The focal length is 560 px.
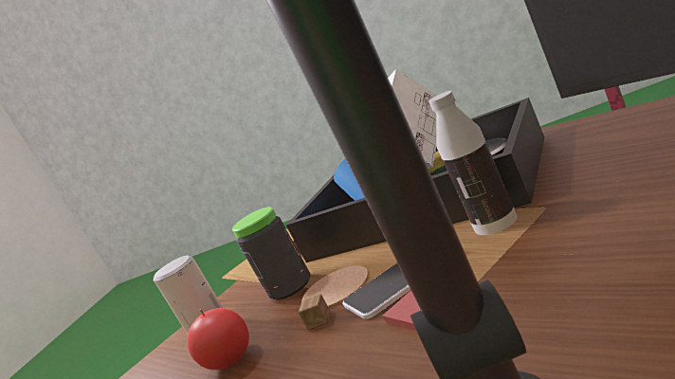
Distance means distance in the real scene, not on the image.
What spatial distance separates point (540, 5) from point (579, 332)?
35.3 cm

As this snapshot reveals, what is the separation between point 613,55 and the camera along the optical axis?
594 millimetres

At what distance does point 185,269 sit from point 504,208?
1.485ft

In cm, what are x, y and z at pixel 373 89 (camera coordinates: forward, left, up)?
(29.5, -1.9, 5.3)

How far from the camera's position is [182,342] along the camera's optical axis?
0.870 metres

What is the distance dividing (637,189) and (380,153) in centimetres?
47.5

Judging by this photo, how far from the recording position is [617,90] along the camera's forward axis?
259.6 centimetres

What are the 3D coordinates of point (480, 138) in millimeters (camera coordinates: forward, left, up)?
(696, -176, 62)

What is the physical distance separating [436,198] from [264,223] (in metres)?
0.512

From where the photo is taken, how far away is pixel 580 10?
0.594 metres

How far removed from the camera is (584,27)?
601 mm

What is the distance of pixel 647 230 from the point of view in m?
0.570

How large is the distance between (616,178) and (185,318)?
24.28 inches

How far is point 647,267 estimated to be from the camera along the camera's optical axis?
0.516m

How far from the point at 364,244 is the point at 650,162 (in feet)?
1.330

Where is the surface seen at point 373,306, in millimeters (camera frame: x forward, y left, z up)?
(669, -43, -141)

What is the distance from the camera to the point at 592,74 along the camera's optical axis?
620mm

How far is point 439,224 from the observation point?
330mm
